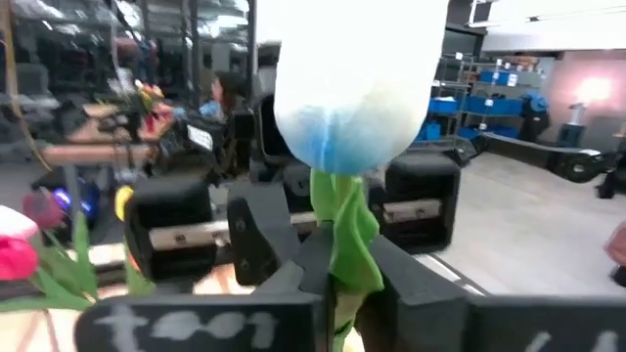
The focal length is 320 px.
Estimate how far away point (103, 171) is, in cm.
272.1
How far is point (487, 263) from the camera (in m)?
2.559
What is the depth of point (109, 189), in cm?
279.9
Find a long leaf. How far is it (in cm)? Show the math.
Location: (88, 279)
Opposite edges: (78, 212), (89, 294)
Size in pixels = √((89 - 78)² + (294 - 212)²) = 83 px
Actual size ≈ 11.7 cm
Distance = focal length × actual size / size in pixels = 320 × 11.7 / 83 = 45.1 cm
